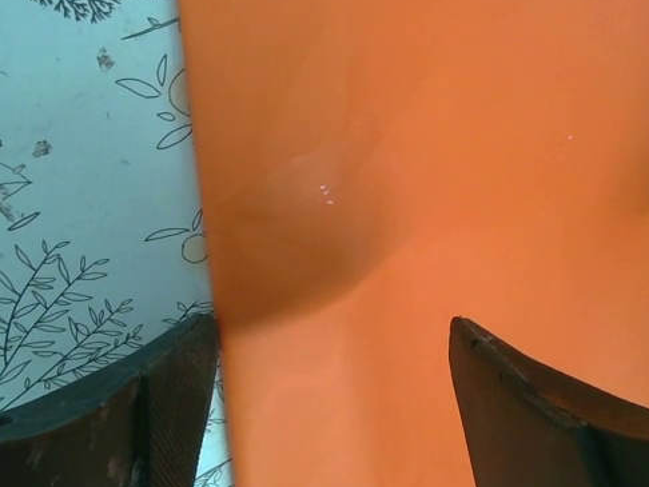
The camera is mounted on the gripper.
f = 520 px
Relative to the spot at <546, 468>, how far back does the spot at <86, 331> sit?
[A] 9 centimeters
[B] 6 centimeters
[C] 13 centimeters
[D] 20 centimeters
[B] 6 centimeters

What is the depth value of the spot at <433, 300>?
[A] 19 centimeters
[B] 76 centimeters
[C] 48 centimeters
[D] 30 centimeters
[A] 19 centimeters

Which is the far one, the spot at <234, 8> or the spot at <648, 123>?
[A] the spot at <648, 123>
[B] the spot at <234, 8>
[A] the spot at <648, 123>

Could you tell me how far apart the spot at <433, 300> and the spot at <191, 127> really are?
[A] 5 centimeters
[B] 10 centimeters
[B] 10 centimeters

